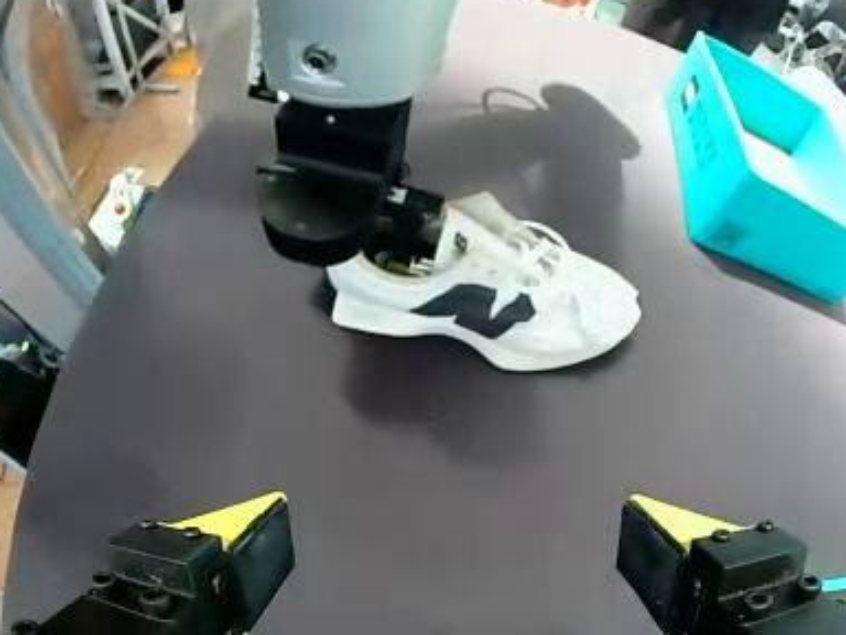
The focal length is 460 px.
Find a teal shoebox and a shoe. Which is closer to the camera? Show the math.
Teal shoebox: pixel (776, 199), depth ≈ 42.7 cm
Shoe: pixel (503, 287), depth ≈ 35.5 cm
Comparison: 35.5 < 42.7
Closer: shoe
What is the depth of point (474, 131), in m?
0.552
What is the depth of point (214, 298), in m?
0.403
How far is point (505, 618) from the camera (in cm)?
32.7
